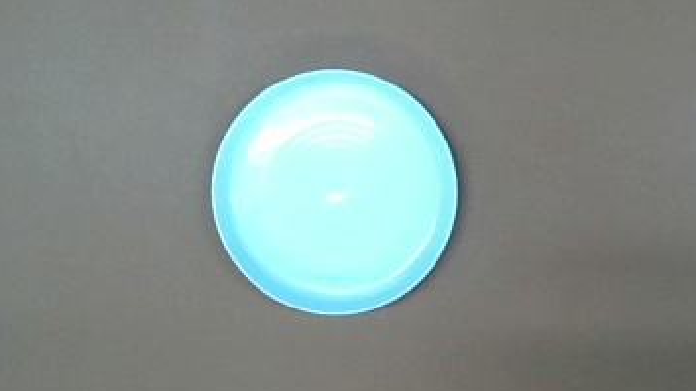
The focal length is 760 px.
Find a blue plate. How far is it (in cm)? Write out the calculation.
Position in the image: (333, 169)
Edge pixels: (248, 105), (422, 279)
Size in the image = sqrt((422 - 248)^2 + (279 - 105)^2) = 246 px
Real size ≈ 18.6 cm
Depth = focal length * real size / size in the image = 760 * 18.6 / 246 = 57.5 cm
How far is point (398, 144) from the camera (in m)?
0.583
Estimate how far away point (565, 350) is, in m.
0.598
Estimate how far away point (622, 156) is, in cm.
58.9
